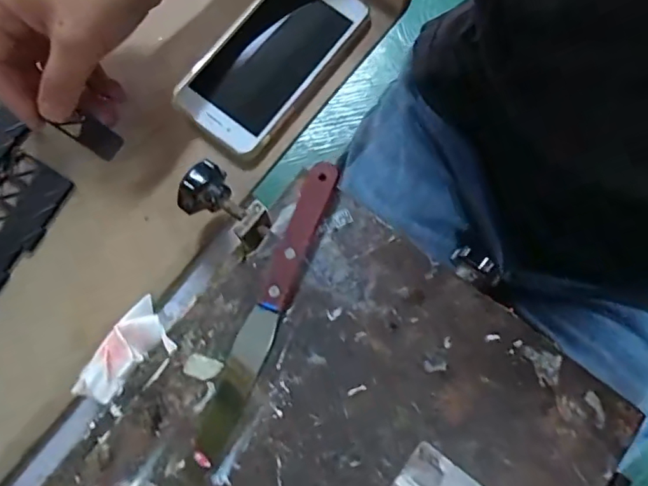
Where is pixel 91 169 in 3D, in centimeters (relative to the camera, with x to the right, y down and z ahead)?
(-17.2, -5.5, 37.8)

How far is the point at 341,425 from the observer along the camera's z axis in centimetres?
28.8

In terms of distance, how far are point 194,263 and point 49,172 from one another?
13.0cm

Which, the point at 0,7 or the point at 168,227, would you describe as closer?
the point at 0,7

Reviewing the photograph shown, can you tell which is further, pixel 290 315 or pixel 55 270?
pixel 55 270

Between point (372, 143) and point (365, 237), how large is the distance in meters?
0.166

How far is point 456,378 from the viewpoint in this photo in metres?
0.295

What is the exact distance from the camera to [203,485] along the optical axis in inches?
11.06

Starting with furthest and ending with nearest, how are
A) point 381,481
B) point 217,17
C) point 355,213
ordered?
point 217,17, point 355,213, point 381,481

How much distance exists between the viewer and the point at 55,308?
0.368 metres

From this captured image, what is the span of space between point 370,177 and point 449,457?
0.231 m

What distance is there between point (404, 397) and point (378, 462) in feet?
0.123

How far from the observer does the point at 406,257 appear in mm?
309

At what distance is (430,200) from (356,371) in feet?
0.603

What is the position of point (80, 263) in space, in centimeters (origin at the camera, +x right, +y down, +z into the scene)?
(-17.7, 1.5, 37.2)

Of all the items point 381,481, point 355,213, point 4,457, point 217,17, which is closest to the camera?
point 381,481

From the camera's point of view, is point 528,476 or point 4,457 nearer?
point 528,476

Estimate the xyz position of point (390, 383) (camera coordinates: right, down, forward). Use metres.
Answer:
(0.038, 0.081, 0.292)

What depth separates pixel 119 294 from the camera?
1.207 ft

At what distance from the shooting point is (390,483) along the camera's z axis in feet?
0.927

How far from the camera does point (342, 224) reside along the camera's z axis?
313mm

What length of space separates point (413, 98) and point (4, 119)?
0.321 m

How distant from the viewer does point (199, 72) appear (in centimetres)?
38.8
